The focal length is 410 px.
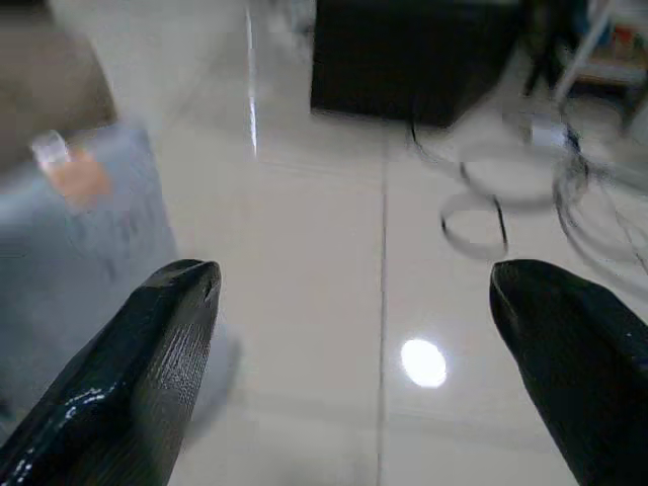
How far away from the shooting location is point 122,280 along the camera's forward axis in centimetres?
40.7

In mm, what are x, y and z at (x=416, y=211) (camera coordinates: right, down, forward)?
(195, -61, 860)

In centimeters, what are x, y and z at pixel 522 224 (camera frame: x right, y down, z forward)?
(41.7, -3.4, 85.8)

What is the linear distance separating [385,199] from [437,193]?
121 millimetres

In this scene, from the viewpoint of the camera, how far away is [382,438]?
58.3 centimetres

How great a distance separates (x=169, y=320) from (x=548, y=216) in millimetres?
955

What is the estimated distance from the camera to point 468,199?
889 millimetres

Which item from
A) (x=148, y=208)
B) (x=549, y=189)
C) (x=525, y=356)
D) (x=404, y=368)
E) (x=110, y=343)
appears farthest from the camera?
(x=549, y=189)

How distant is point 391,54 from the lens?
0.927m

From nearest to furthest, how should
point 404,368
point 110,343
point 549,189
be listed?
point 110,343 < point 404,368 < point 549,189

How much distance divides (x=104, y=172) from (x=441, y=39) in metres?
0.778

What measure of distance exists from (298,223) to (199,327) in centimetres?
73.2

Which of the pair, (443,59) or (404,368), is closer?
(404,368)

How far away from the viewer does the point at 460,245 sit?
2.667 feet

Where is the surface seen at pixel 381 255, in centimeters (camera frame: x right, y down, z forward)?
(11.1, 2.9, 78.6)

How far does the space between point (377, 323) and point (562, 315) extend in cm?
63.7

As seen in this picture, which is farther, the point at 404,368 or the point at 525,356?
the point at 404,368

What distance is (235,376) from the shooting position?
2.028ft

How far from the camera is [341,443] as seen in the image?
57.6 cm

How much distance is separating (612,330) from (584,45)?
1.340 metres

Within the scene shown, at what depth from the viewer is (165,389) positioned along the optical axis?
0.069 m

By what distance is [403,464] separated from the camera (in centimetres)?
56.5

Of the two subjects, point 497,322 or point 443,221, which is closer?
point 497,322
